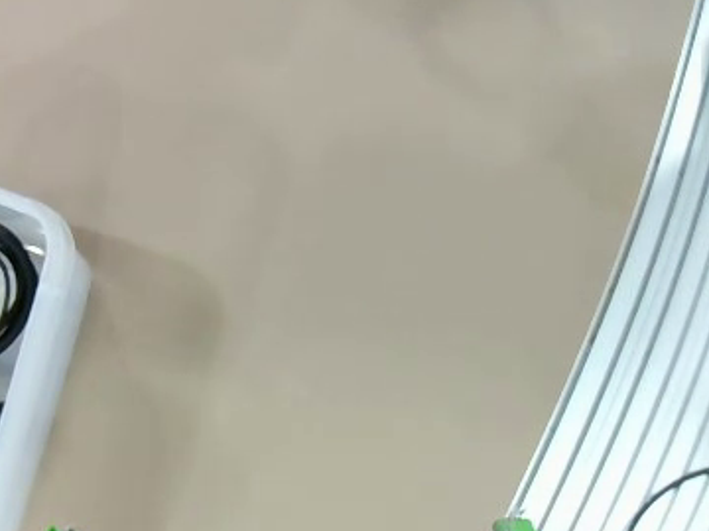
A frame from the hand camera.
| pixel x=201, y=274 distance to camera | 53.1 cm. |
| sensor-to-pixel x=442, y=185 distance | 54.2 cm. |
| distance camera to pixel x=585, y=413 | 65.8 cm. |
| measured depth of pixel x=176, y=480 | 50.7 cm. |
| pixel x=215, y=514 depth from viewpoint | 50.3 cm. |
